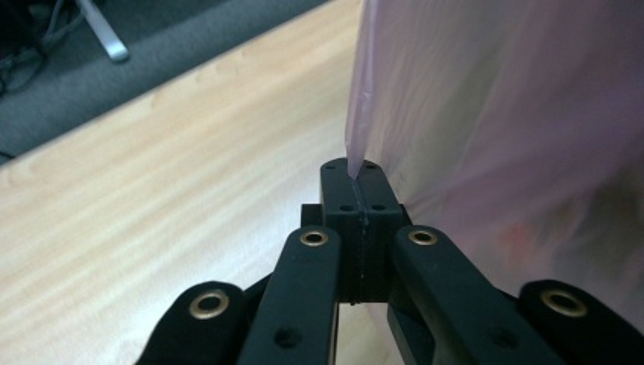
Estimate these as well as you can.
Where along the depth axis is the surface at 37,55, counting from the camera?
Maybe 1.32 m.

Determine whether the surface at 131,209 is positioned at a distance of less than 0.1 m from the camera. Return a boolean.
false

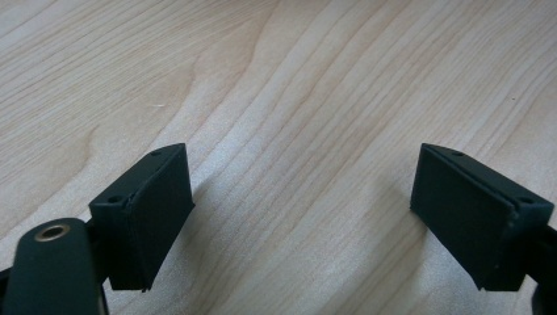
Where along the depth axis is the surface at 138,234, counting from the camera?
Maybe 0.06 m.

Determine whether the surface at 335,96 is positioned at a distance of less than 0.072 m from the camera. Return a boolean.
false

